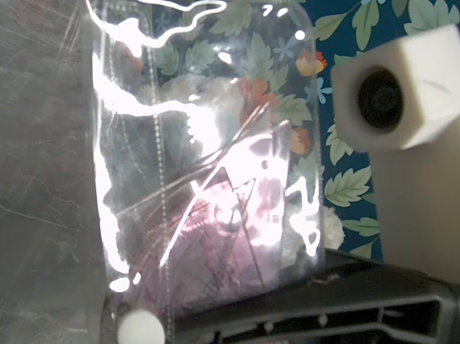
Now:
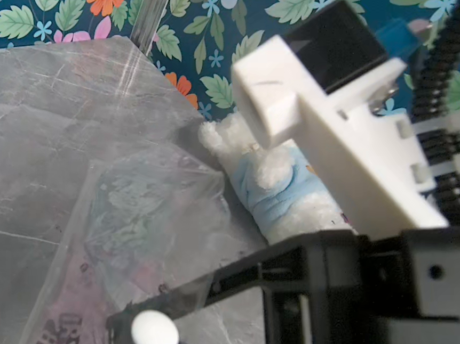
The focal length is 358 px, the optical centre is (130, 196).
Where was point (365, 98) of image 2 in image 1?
moved
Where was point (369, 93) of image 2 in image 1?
moved
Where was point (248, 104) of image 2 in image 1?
moved
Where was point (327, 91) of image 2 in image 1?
moved
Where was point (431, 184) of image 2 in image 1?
moved
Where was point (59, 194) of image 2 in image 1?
out of view
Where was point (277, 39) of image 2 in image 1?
moved
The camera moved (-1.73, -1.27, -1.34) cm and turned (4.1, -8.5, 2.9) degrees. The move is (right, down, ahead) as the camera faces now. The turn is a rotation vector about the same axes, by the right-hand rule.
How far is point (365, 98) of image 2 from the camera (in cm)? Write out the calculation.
Match in image 1: it moved, so can't triangulate
Depth ≈ 12.4 cm
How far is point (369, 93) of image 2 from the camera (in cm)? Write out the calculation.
Match in image 1: it moved, so can't triangulate
Depth ≈ 12.4 cm
